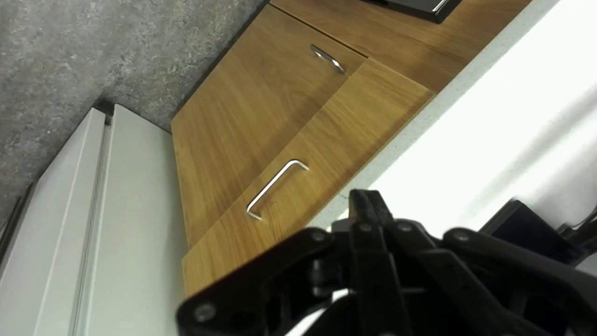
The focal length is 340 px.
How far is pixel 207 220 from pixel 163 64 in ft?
2.217

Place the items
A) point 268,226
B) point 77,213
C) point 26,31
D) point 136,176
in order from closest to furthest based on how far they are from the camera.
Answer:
point 268,226
point 77,213
point 136,176
point 26,31

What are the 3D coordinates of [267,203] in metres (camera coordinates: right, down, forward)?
(-0.048, 0.052, 0.505)

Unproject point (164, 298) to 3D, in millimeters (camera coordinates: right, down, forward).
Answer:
(-235, 227, 595)

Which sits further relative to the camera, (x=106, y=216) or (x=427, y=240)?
(x=106, y=216)

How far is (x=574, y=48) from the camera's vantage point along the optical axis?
38.1 cm

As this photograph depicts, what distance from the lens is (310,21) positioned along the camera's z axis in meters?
0.724

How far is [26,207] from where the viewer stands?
3.238 ft

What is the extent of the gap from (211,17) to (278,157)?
71.5 cm

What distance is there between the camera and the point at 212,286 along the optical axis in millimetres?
96

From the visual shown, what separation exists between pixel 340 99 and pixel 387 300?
443 mm

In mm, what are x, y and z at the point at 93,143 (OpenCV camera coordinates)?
(-532, -64, 883)

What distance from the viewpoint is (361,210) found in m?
0.145

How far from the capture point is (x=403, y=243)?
118mm

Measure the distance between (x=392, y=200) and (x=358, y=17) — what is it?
0.357 m

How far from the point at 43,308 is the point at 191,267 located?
0.204 meters

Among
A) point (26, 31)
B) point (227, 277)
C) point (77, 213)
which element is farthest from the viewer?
point (26, 31)

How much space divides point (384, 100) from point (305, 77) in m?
0.226

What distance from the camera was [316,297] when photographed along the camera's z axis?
0.122 m

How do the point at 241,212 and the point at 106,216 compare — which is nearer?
the point at 241,212

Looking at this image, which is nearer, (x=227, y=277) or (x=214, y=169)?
(x=227, y=277)

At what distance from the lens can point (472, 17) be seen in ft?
1.398

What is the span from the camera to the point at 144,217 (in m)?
0.731
